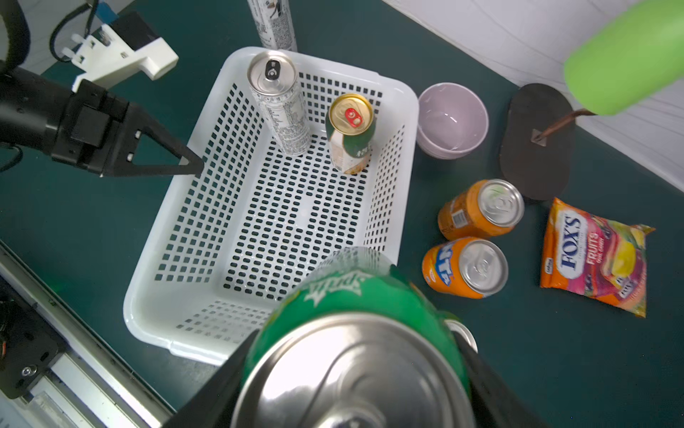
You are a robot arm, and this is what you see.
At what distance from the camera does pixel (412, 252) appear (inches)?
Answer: 15.2
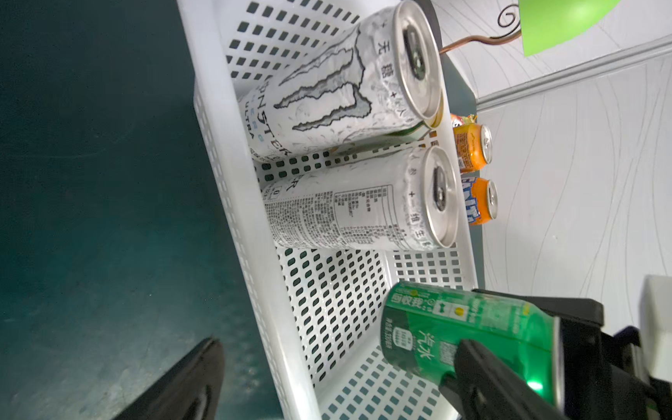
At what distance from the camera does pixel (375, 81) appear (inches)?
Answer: 4.7
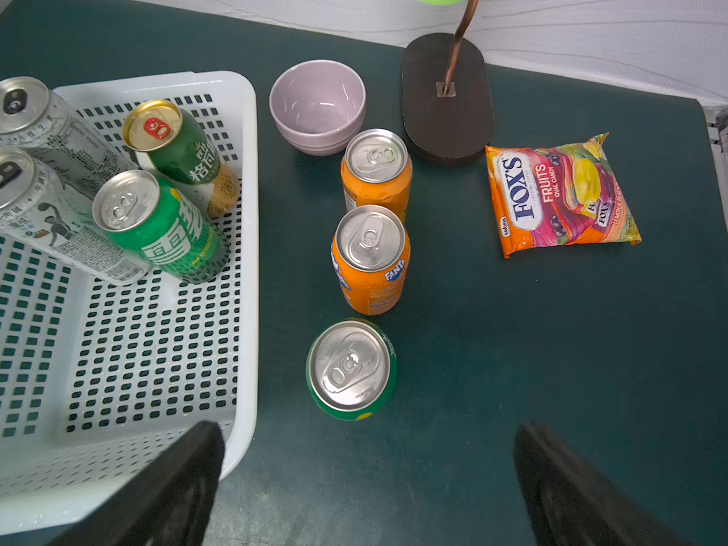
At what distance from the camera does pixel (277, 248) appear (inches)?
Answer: 14.7
